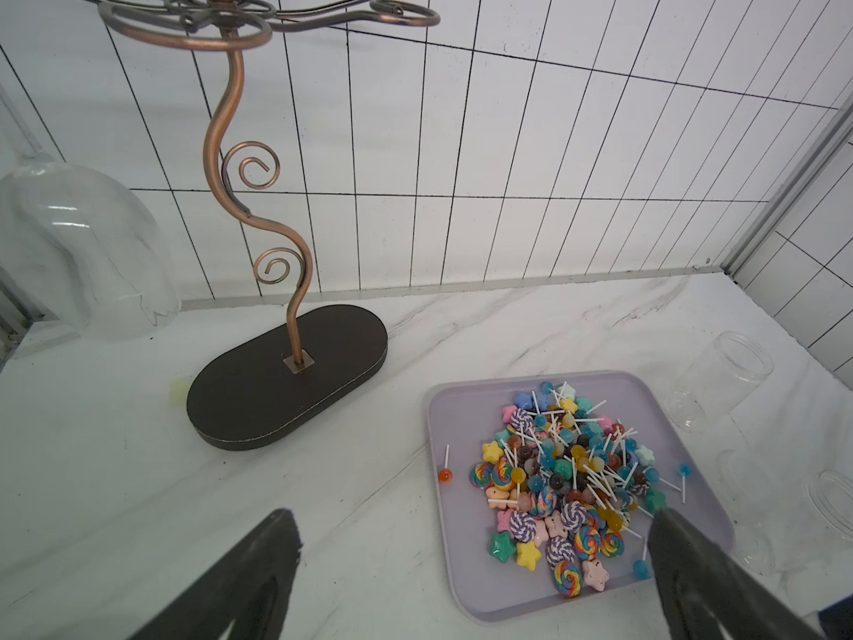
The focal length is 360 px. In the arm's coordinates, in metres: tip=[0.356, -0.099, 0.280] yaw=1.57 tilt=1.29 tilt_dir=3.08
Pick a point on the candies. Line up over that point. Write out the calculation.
Candies: at (562, 481)
Going straight down, the gripper lands: below the picture
Error right in the picture ≈ 0.139 m
Error up in the picture ≈ 0.121 m
Picture right, in the arm's axes = (cos(yaw), sin(yaw)) = (cos(1.57), sin(1.57)) = (0.001, 1.000)
Picture up, in the arm's axes = (-sin(yaw), cos(yaw)) = (-1.000, 0.001)
Move = error right × picture right + error up × picture up = 0.139 × (0.001, 1.000) + 0.121 × (-1.000, 0.001) = (-0.121, 0.139) m
Goal = tip + move = (0.356, -0.099) + (-0.121, 0.139) = (0.235, 0.040) m
Distance to move = √((-0.121)² + 0.139²) = 0.184 m
Lined up before the move (within 0.02 m)? 0.184 ≥ 0.02, so no
